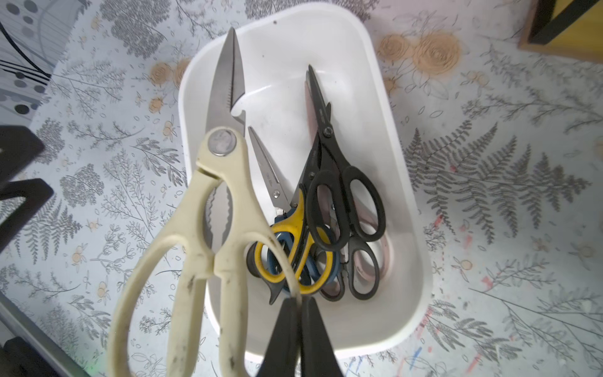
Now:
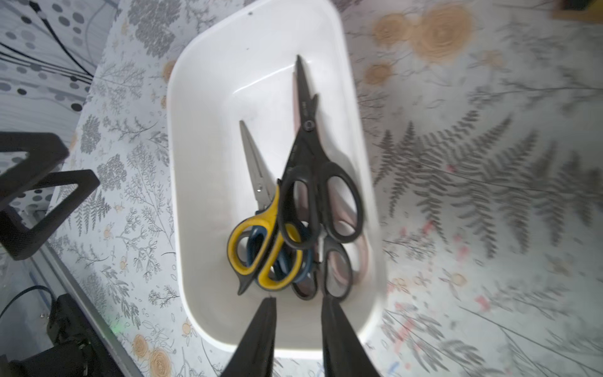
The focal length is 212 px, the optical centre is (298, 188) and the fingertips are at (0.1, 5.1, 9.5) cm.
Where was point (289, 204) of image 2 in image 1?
[315, 207]
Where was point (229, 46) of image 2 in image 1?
[246, 51]
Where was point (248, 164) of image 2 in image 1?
[262, 170]
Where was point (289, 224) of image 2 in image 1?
[318, 227]
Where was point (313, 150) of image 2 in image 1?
[333, 155]
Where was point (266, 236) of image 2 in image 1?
[293, 241]
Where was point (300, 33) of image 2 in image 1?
[316, 44]
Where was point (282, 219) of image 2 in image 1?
[312, 222]
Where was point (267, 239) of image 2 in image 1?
[296, 244]
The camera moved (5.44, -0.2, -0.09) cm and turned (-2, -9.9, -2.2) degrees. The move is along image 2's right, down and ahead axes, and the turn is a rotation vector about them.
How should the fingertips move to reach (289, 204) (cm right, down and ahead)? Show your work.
Same point in image 1: (315, 207)
Lens distortion: small
Without the rotation = (315, 207) rotated by (2, 9.9, 2.2) degrees = (352, 201)
Disparity in x = 352 - 289 = 63 px
Pixels from centre = 352 - 298 = 54 px
Depth = (focal length * move right - pixels from centre * move ahead) / disparity = (212 * 5.44 - 54 * (-0.09)) / 63 = (1153.28 - (-4.86)) / 63 = 1158.14 / 63 = 18.4 cm
Right of the camera = (x - centre x) * depth / focal length = (289 - 298) * 18.4 / 212 = -0.8 cm
Down from the camera = (y - centre y) * depth / focal length = (204 - 188) * 18.4 / 212 = 1.4 cm
Offset = (right, down, depth) - fingertips = (-0.8, 1.4, 18.4) - (0.1, 5.1, 9.5) = (-0.9, -3.7, 8.9) cm
Between the fingers? no
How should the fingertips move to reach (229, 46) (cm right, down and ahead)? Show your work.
Same point in image 1: (246, 51)
Lens distortion: small
Without the rotation = (246, 51) rotated by (2, 9.9, 2.2) degrees = (288, 43)
Disparity in x = 288 - 229 = 59 px
Pixels from centre = 288 - 298 = -10 px
Depth = (focal length * move right - pixels from centre * move ahead) / disparity = (212 * 5.44 - (-10) * (-0.09)) / 59 = (1153.28 - 0.9) / 59 = 1152.38 / 59 = 19.5 cm
Right of the camera ≈ -6.4 cm
Down from the camera ≈ -12.3 cm
Offset = (right, down, depth) - fingertips = (-6.4, -12.3, 19.5) - (0.1, 5.1, 9.5) = (-6.5, -17.4, 10.0) cm
Between the fingers? no
